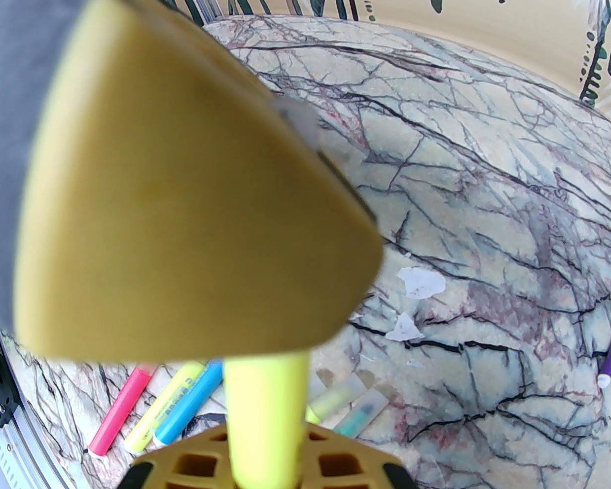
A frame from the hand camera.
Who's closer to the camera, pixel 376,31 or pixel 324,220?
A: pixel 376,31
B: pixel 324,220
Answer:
B: pixel 324,220
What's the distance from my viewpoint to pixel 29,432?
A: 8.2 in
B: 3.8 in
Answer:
A: 8.2 in
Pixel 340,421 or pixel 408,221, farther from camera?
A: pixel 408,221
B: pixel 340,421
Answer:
A: pixel 408,221
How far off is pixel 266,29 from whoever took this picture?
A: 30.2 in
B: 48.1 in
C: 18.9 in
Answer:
C: 18.9 in
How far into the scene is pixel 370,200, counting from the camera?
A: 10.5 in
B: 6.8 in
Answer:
A: 10.5 in
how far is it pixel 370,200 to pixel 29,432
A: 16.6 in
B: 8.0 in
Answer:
A: 16.6 in
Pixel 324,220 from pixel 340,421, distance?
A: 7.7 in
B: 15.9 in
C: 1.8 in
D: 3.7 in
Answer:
A: 7.7 in
